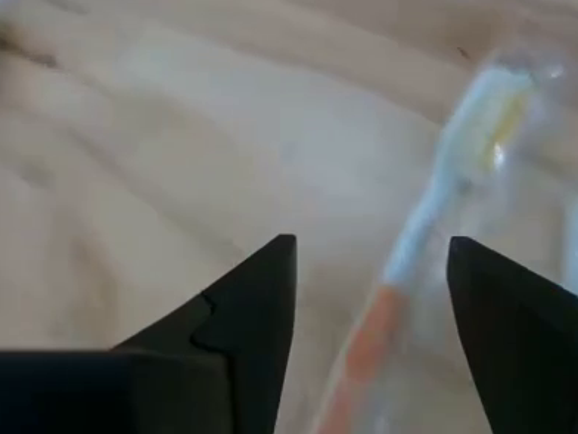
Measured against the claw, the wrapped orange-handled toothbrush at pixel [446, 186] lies right.
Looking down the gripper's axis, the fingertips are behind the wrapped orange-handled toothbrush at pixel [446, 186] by 2.7 cm.
